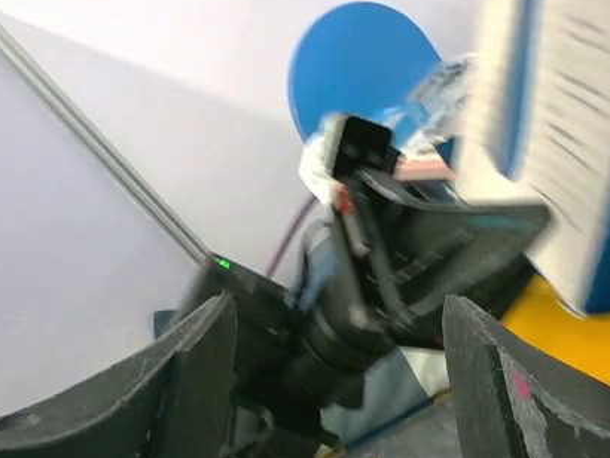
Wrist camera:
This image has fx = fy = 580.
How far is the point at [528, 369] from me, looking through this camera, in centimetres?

9.2 cm

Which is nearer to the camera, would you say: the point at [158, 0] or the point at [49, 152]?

the point at [158, 0]

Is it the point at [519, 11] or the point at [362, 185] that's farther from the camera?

the point at [362, 185]

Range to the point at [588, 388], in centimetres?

8.4 cm

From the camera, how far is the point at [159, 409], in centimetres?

8.9 cm

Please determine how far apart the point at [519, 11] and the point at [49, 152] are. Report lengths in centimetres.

101.5 cm

